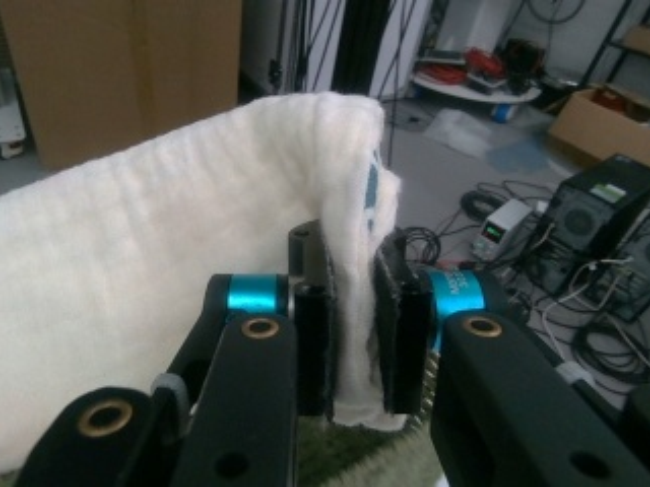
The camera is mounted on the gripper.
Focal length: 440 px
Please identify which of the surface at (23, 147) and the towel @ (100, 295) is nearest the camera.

The towel @ (100, 295).

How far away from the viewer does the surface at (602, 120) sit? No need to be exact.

2.1 m.

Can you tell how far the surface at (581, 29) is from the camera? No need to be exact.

2.6 m.

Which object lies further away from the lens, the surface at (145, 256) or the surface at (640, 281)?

The surface at (640, 281).

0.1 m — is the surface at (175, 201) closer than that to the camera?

No.

